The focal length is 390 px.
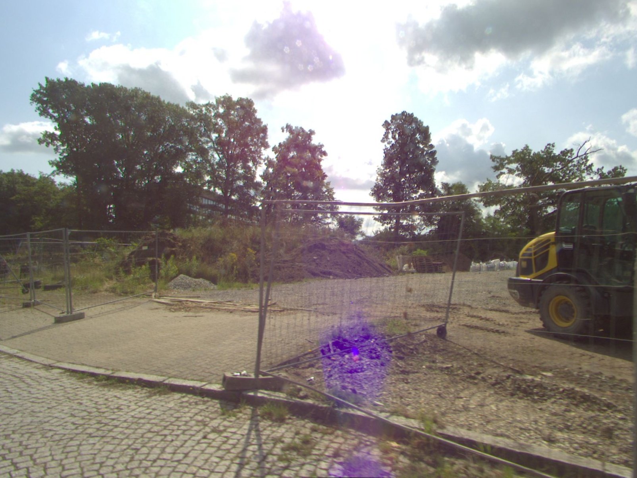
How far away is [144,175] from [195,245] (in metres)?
58.7

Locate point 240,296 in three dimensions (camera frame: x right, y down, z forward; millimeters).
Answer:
(-2315, 1662, 11801)

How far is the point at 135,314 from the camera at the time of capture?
30.5 ft

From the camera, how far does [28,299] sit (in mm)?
11327

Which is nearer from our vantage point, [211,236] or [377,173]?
[211,236]

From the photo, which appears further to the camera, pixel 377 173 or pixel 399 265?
pixel 377 173

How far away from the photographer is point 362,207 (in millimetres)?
3418

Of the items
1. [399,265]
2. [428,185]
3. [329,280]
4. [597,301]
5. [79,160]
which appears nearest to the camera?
[597,301]

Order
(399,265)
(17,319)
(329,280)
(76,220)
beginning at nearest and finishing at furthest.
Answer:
1. (17,319)
2. (329,280)
3. (399,265)
4. (76,220)

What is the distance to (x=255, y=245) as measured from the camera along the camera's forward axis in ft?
68.6

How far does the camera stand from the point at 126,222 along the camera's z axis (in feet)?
209

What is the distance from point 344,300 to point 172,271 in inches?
347

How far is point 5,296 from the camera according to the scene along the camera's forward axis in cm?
1250

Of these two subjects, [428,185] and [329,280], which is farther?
[428,185]

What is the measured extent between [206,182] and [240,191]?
5354mm

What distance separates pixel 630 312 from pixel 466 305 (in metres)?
4.56

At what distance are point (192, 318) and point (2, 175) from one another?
92694 mm

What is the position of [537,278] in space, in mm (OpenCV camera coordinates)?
(4206, 727, 7224)

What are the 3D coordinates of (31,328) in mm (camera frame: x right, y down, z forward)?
(-5543, 1680, 7937)

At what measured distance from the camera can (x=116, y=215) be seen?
64.5 metres

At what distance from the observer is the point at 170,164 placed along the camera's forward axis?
65140 millimetres

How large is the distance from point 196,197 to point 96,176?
564 inches

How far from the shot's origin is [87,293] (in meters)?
13.6
